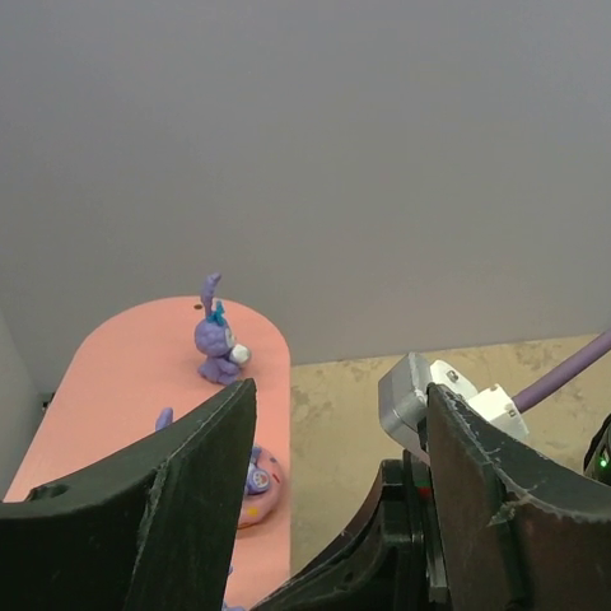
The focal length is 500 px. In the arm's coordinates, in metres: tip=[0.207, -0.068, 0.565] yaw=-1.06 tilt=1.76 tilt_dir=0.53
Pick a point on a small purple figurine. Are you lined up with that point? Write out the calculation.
Small purple figurine: at (215, 343)
Spot straight below the gripper: (322, 594)
Offset right in the image: about -0.094 m
Offset up in the image: about 0.187 m
Image right, in the arm's axes = (cos(yaw), sin(yaw)) = (cos(-1.06), sin(-1.06)) = (0.489, -0.872)
Image up, in the arm's axes = (-sin(yaw), cos(yaw)) = (0.872, 0.489)
Move = offset right * image right + offset up * image up = -0.094 * (0.489, -0.872) + 0.187 * (0.872, 0.489) = (0.117, 0.173) m
Target = tip + move = (0.207, -0.068) + (0.117, 0.173) = (0.324, 0.105) m
Length of the move = sqrt(0.117^2 + 0.173^2) = 0.209 m
Lined up (within 0.02 m)? 0.209 >= 0.02, so no
